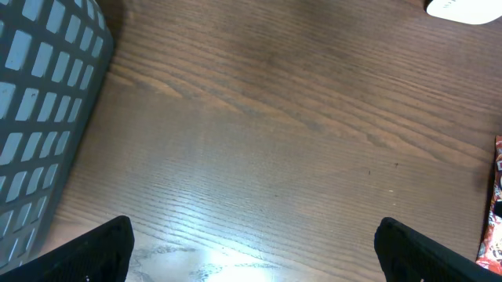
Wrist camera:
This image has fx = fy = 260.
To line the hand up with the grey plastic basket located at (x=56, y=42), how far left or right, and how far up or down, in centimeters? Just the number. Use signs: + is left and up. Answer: [15.7, 5.5]
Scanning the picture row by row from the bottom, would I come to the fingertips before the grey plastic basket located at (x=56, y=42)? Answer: yes
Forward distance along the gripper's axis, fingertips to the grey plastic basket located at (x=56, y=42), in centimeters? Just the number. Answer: 14.6
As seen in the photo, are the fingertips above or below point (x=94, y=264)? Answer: above
